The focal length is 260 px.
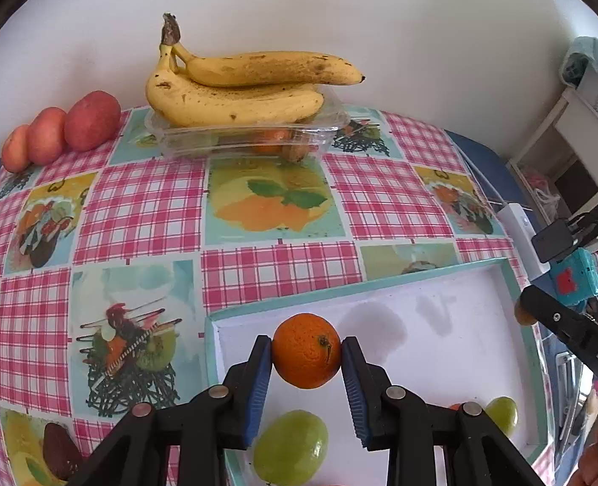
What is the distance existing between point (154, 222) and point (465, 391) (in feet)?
1.002

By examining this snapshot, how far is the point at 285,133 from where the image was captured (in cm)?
21.1

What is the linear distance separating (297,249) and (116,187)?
0.192 metres

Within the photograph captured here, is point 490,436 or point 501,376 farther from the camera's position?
point 501,376

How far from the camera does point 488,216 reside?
0.288m

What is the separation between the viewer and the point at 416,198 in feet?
0.869

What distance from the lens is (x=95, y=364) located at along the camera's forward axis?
132mm

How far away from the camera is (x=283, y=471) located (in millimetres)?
98

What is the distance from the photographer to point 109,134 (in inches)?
9.50

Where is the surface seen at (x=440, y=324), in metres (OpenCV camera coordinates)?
(0.124, 0.068, 0.194)

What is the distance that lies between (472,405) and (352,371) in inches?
1.80

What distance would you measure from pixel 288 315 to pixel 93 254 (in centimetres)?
17.3

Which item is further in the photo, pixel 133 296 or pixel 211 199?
pixel 211 199

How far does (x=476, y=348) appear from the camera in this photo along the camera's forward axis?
7.41 inches

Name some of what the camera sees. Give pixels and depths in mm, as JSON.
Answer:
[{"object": "white tray", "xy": [447, 272], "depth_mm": 199}, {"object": "mandarin", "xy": [306, 350], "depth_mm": 102}, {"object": "counter", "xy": [138, 213], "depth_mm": 196}]

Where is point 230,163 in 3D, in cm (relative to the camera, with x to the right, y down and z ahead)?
(-6.8, -8.0, 24.5)

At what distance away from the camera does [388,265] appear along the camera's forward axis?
21.2cm
